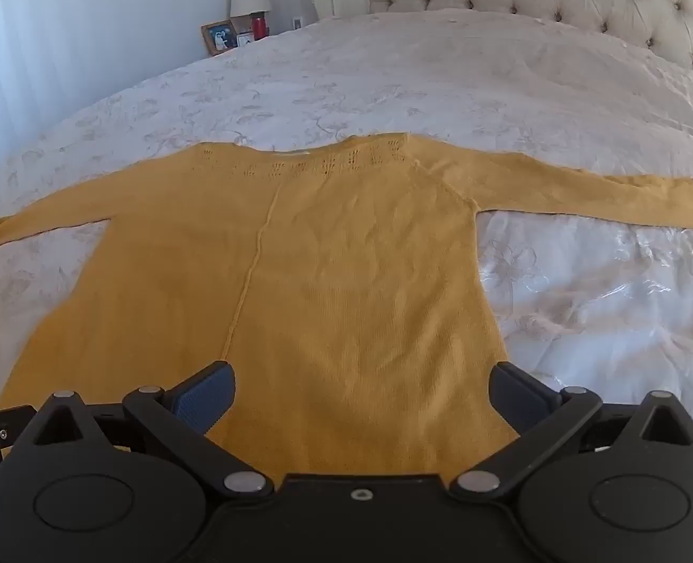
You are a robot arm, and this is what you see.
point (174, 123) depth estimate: 62.8 cm.
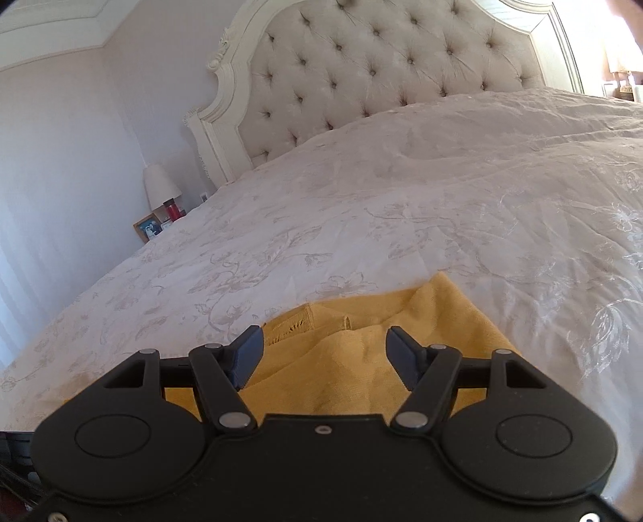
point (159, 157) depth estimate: 150.8 cm.
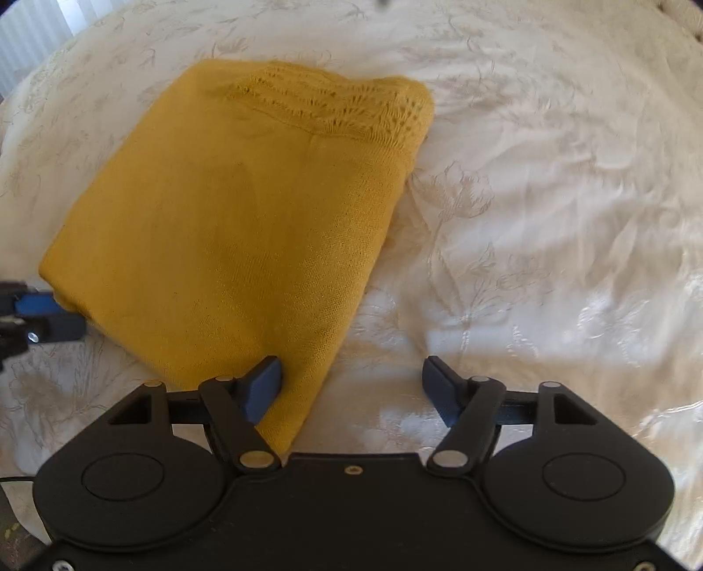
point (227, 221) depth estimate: 16.4 cm.
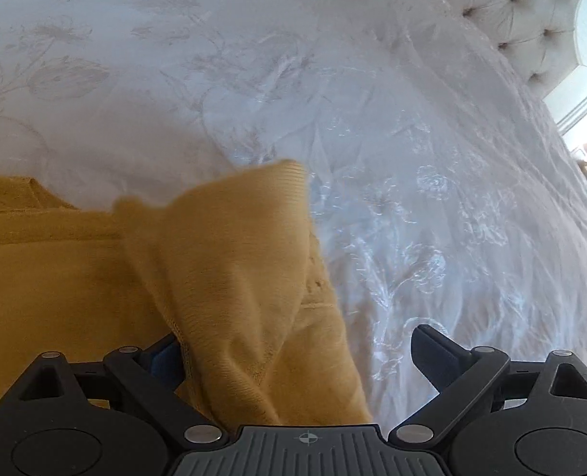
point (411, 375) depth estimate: 22.8 cm.
